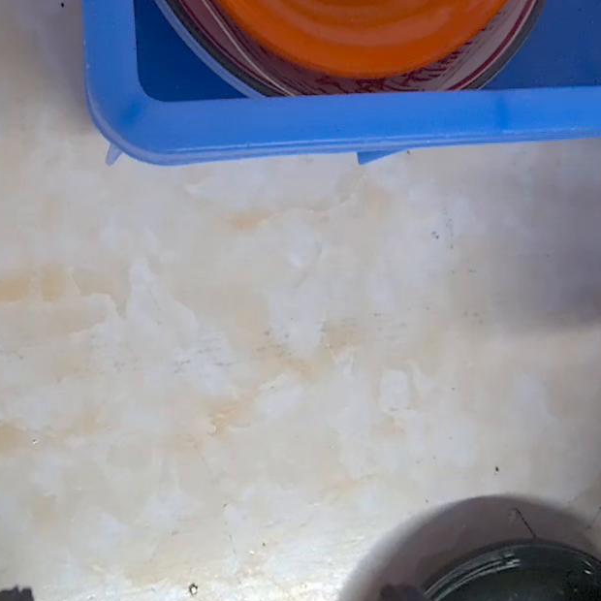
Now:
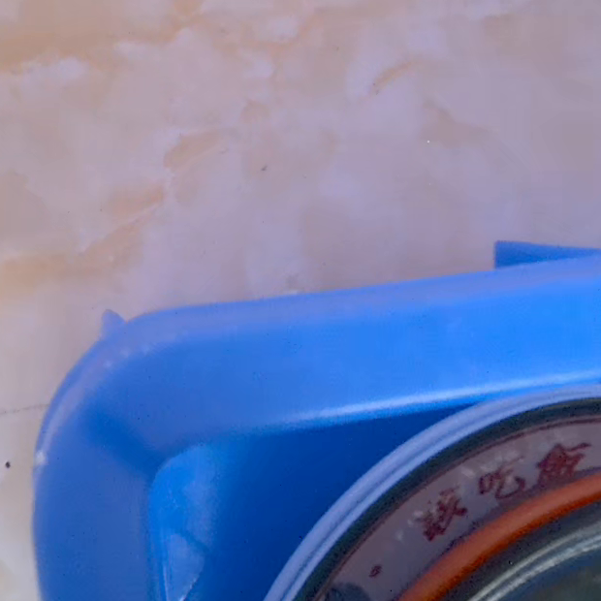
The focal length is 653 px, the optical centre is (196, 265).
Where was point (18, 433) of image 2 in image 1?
out of view
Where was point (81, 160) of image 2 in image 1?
out of view
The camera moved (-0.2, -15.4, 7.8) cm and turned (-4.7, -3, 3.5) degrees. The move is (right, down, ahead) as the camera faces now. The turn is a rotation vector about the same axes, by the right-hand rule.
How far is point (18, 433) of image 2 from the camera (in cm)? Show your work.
Match in image 1: out of view, so can't triangulate
Depth: about 16.0 cm
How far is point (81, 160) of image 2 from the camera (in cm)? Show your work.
Match in image 1: out of view, so can't triangulate
Depth: about 15.8 cm
